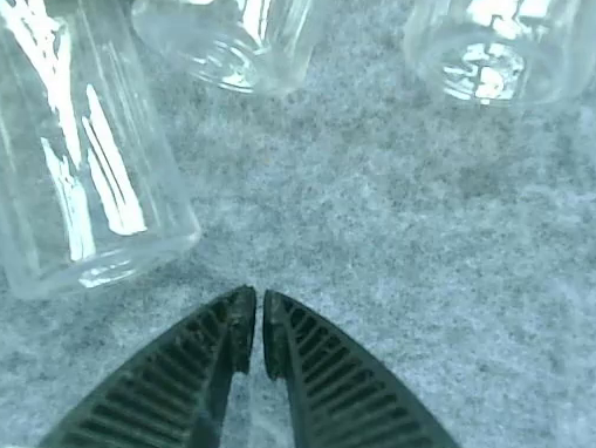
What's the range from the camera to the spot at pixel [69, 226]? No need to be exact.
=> 6 in
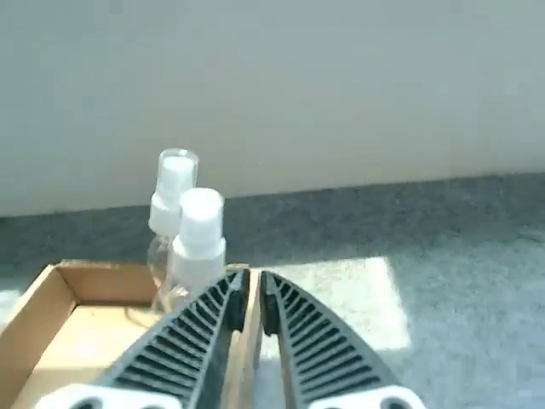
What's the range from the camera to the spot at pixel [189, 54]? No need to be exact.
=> 12 in
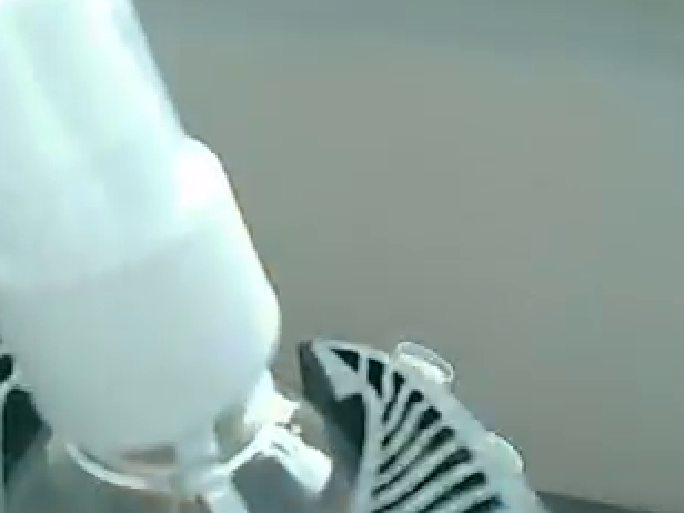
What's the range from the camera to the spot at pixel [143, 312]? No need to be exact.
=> 4 in
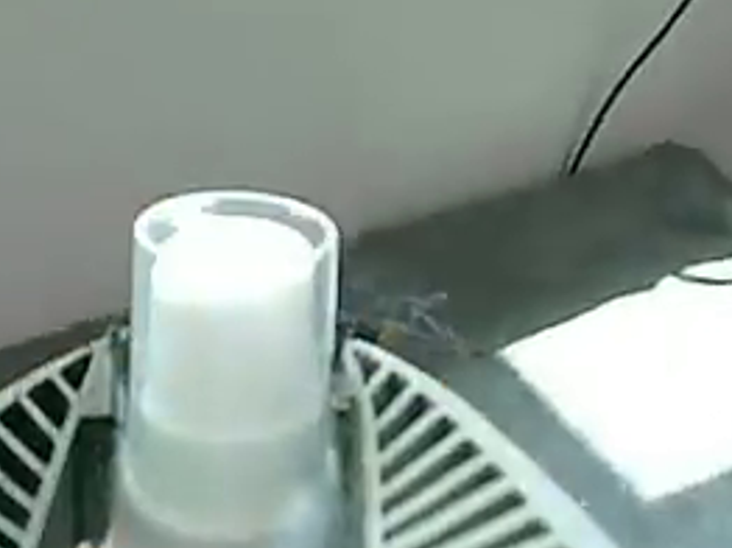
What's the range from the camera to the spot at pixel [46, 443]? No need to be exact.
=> 5 in
